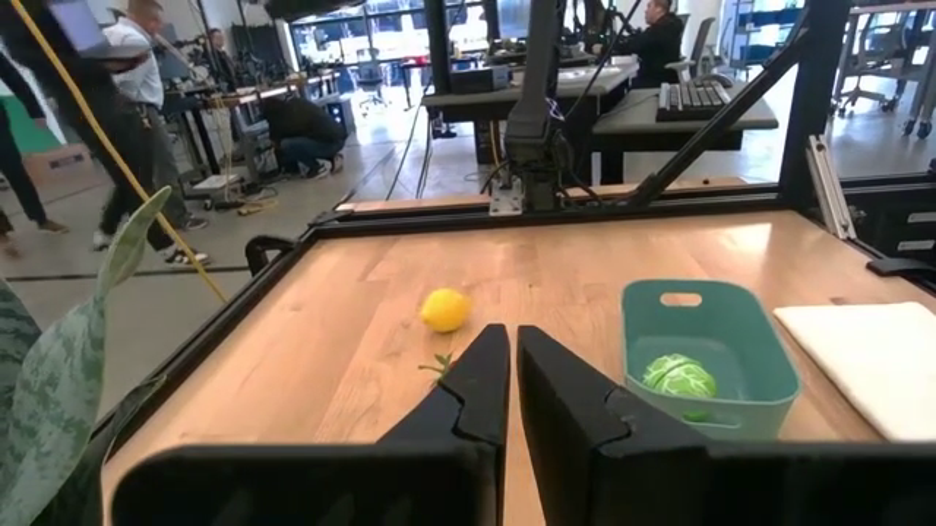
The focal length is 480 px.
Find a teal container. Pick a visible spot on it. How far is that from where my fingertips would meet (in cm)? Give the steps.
Where the fingertips would meet: pixel (515, 350), depth ≈ 11.0 cm
Teal container: pixel (712, 329), depth ≈ 40.8 cm
Forward = object depth - fingertip depth = 40.8 - 11.0 = 29.8 cm
Right of the fingertips ≈ 19.8 cm
Down from the fingertips ≈ 3.4 cm
Distance = √(forward² + right² + down²) = √(29.8² + 19.8² + 3.4²) = 35.9 cm
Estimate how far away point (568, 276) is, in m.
0.56
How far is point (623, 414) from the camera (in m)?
0.07
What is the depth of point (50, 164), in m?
4.81
